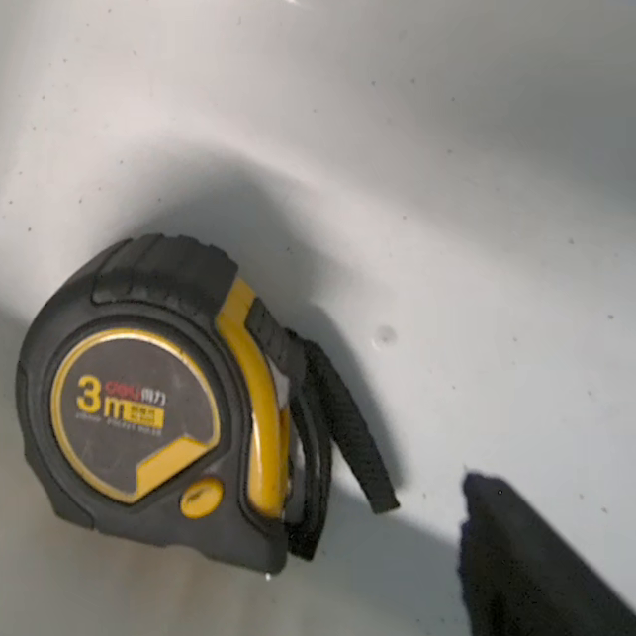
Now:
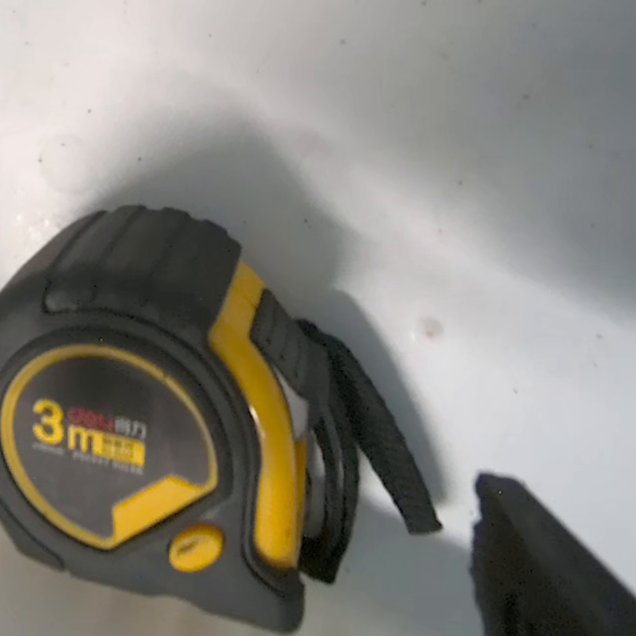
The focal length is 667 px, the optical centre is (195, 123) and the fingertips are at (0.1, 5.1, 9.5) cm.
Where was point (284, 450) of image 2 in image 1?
[271, 415]
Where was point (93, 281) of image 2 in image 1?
[129, 280]
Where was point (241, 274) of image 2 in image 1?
[238, 285]
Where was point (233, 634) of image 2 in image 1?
[232, 581]
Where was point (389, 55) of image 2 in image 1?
[349, 121]
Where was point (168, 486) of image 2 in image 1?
[181, 444]
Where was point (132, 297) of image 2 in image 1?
[158, 291]
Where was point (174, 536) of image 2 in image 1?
[185, 487]
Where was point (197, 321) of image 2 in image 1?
[207, 309]
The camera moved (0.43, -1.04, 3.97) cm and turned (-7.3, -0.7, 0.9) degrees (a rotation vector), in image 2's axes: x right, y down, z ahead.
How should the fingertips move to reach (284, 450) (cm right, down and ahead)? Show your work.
Same point in image 1: (271, 415)
Lens distortion: small
With the camera's turn undone = (271, 415) rotated by (7.3, 0.7, -0.9) degrees = (279, 318)
Parallax in y = 318 - 450 = -132 px
Pixels from centre = 318 - 123 = 195 px
Depth = (focal length * move down - pixels from centre * move ahead) / parallax = (667 * (-1.04) - 195 * 3.97) / (-132) = (-693.68 - 774.15) / (-132) = -1467.83 / (-132) = 11.1 cm
Right of the camera ~ 1.5 cm
Down from the camera ~ 5.1 cm
Offset = (right, down, depth) - fingertips = (1.5, 5.1, 11.1) - (0.1, 5.1, 9.5) = (1.4, 0.0, 1.6) cm
Between the fingers? maybe
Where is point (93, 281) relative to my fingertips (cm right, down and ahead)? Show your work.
Same point in image 1: (129, 280)
Lens distortion: small
With the camera's turn undone = (129, 280) rotated by (7.3, 0.7, -0.9) degrees = (140, 193)
Parallax in y = 193 - 281 = -88 px
Pixels from centre = 193 - 123 = 70 px
Depth = (focal length * move down - pixels from centre * move ahead) / parallax = (667 * (-1.04) - 70 * 3.97) / (-88) = (-693.68 - 277.9) / (-88) = -971.58 / (-88) = 11.0 cm
Right of the camera ~ -1.7 cm
Down from the camera ~ 2.4 cm
Offset = (right, down, depth) - fingertips = (-1.7, 2.4, 11.0) - (0.1, 5.1, 9.5) = (-1.8, -2.7, 1.5) cm
Between the fingers? no
